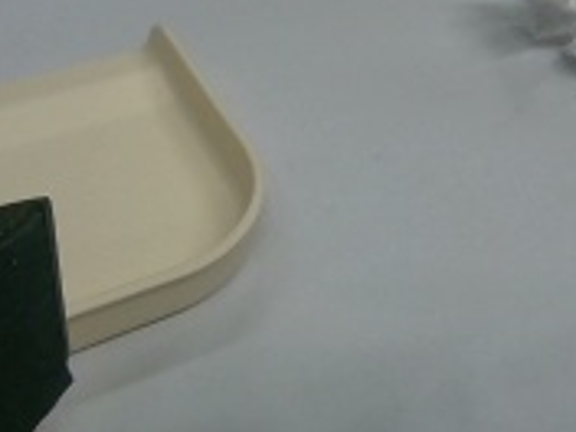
Guess how far the dustpan at 142,158 is from the lens. Report lengths in inches. Reply in plain English.

The dustpan at 142,158 appears at a camera distance of 8 in.

Say the depth of the spot at pixel 407,70. Report lengths in inches. Reply in plain English.

Relative to the camera, the spot at pixel 407,70 sits at a depth of 10 in.

Distance from camera: which is greater, the spot at pixel 410,394 or the spot at pixel 273,86? Reply in plain English.

In this photo, of the spot at pixel 410,394 and the spot at pixel 273,86, the more distant one is the spot at pixel 273,86.

Which has the larger distance to the camera, the spot at pixel 368,76 or the spot at pixel 518,387? Reply in plain English.

Ranking the spot at pixel 368,76 and the spot at pixel 518,387 by depth, the farther comes out as the spot at pixel 368,76.

How far does the spot at pixel 332,207 lie from the point of view of this shot? Report lengths in inches. Reply in plain English.

The estimated depth of the spot at pixel 332,207 from the camera is 8 in.

